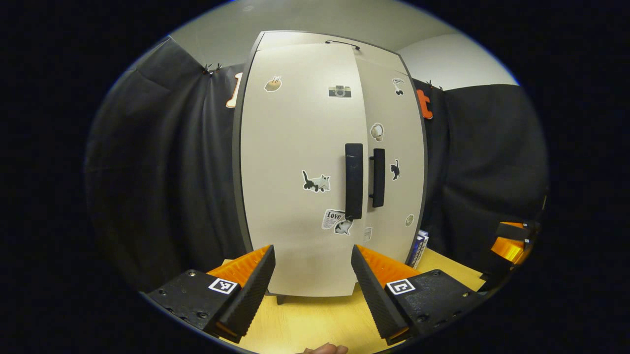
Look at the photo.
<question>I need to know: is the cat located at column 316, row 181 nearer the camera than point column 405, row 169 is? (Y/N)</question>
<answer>Y</answer>
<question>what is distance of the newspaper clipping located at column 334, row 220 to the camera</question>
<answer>The depth is 26.0 centimeters.</answer>
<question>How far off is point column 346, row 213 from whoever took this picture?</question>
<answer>Around 25.0 centimeters.</answer>
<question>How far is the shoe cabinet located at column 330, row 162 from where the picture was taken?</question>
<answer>24.9 centimeters or so.</answer>
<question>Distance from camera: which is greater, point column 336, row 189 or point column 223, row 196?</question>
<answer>Point column 223, row 196 is deeper.</answer>
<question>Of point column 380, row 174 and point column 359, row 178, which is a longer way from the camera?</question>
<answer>Point column 380, row 174 lies farther out.</answer>
